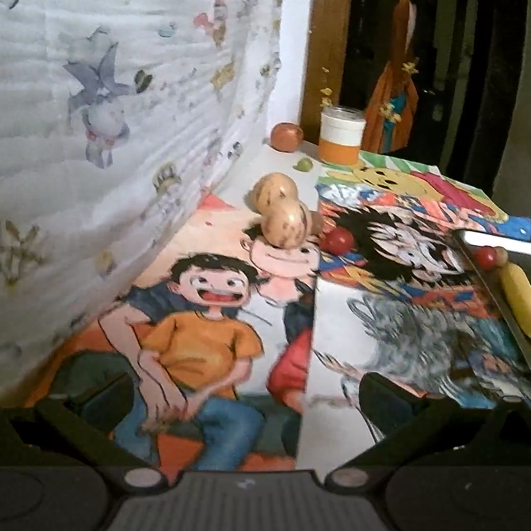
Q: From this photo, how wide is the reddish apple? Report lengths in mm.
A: Roughly 66 mm.
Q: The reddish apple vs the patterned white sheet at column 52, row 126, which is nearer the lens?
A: The patterned white sheet.
